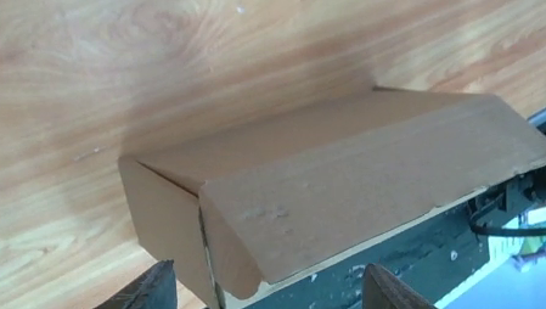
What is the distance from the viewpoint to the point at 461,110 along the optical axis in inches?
10.40

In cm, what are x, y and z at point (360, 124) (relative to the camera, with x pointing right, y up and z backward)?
(4.2, 1.4, -25.5)

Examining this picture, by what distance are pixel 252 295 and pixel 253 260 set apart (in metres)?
0.014

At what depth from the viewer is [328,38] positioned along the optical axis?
330 millimetres

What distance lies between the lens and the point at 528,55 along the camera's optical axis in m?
0.455

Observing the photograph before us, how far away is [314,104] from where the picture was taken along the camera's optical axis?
333 mm

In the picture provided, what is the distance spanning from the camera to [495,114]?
0.876 ft

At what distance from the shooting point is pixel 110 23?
254 millimetres

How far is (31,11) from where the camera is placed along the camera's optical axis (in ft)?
0.769

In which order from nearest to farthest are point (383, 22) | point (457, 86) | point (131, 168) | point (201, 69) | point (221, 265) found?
point (221, 265) < point (131, 168) < point (201, 69) < point (383, 22) < point (457, 86)

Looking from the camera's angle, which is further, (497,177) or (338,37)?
(338,37)

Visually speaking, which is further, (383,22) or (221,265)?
(383,22)

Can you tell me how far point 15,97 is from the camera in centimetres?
23.6

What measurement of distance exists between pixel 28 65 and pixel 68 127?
0.032 m

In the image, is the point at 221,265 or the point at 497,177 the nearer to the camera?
the point at 221,265

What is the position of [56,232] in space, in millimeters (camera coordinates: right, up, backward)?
(-108, -39, -258)

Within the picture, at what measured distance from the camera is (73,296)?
0.882 ft

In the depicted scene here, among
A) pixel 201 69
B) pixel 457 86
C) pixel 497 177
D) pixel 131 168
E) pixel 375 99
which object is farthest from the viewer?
pixel 457 86

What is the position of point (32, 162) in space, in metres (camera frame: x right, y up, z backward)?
(-0.112, -0.004, -0.246)

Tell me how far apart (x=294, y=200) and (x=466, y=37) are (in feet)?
0.873

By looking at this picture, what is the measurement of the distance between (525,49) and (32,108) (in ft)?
1.278

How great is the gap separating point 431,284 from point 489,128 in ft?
0.723

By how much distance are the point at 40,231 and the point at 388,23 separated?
9.72 inches
